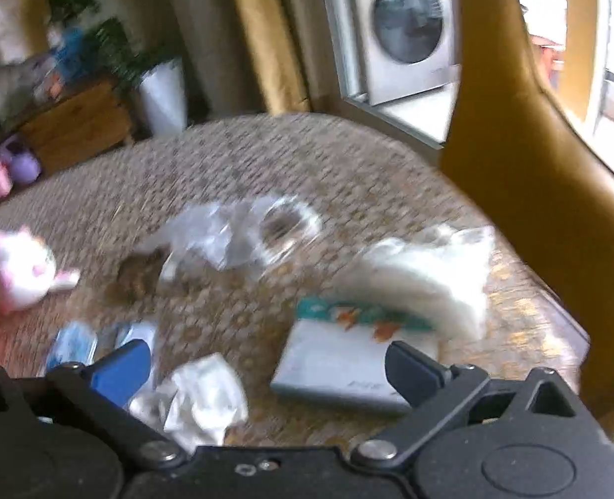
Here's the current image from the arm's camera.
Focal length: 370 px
Depth difference? the plush toy at 24,267 vs. the crumpled white tissue at 203,399.
8.5 cm
Estimate how far from the lens the mask at 71,349 is.
31.9 cm
Estimate the distance from the camera to the tissue pack at 342,357.
26.6 cm
How far into the scene is the surface at 474,400, counting from the camera?
7.7 cm
How much is the distance from the tissue pack at 342,357 to the plush toy at 24,267?
36.9 cm
Which is more close to camera, the surface at 70,339 or the surface at 200,386?
The surface at 200,386
What's the range from the camera to the surface at 23,51?
123.4 cm
Let me know the depth of the surface at 324,362.
26.5 cm
